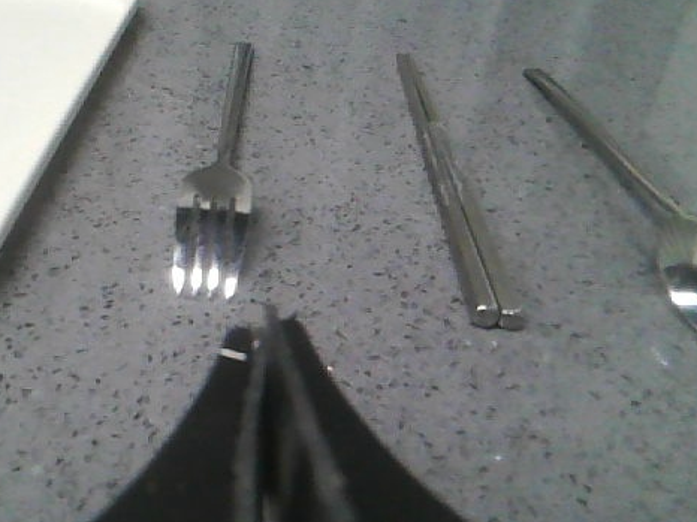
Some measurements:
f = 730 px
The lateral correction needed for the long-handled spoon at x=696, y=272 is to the right.
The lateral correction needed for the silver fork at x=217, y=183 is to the left.
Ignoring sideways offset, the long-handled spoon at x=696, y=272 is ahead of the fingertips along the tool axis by 11.4 cm.
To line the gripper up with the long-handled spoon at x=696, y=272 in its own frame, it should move 13.7 cm right and 4.0 cm down.
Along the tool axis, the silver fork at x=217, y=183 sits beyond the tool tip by 12.1 cm.
